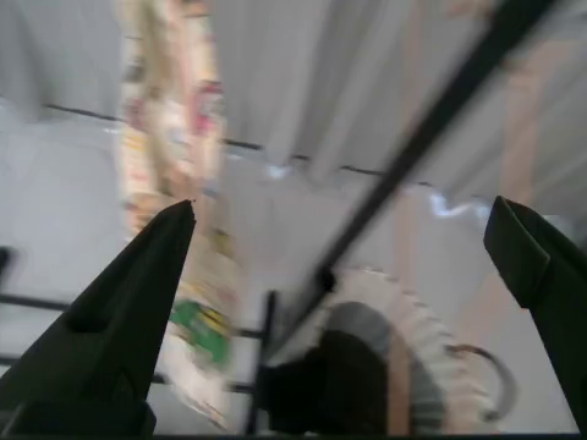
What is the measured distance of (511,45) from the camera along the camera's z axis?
169mm

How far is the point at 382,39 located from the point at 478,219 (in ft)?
2.736

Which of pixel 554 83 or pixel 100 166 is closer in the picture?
pixel 554 83

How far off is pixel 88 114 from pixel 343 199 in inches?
33.37

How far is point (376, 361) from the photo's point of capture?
0.990 metres

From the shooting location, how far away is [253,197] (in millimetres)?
1258

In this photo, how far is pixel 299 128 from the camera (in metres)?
1.174

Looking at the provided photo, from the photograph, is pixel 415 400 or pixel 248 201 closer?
pixel 415 400

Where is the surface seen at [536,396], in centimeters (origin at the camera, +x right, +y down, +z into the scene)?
(74.4, 54.2, 116.9)

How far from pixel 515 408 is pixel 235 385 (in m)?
0.838

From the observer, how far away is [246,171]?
1.289 meters

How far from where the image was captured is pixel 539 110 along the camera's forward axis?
97.1cm

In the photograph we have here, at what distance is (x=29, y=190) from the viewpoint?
1139mm

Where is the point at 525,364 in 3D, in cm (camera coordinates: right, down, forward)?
(73.2, 45.7, 120.7)

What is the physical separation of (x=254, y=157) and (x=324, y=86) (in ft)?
1.239

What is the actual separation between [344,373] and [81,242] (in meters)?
0.796

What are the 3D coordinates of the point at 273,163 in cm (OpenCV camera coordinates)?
(-6.4, -18.6, 129.8)

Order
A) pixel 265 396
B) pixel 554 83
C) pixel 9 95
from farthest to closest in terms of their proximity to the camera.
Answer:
pixel 9 95, pixel 554 83, pixel 265 396

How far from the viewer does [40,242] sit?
1089mm

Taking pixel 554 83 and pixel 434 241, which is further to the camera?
pixel 434 241

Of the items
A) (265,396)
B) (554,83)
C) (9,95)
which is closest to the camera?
(265,396)

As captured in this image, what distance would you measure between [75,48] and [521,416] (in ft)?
5.335

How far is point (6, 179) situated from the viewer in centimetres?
113.9
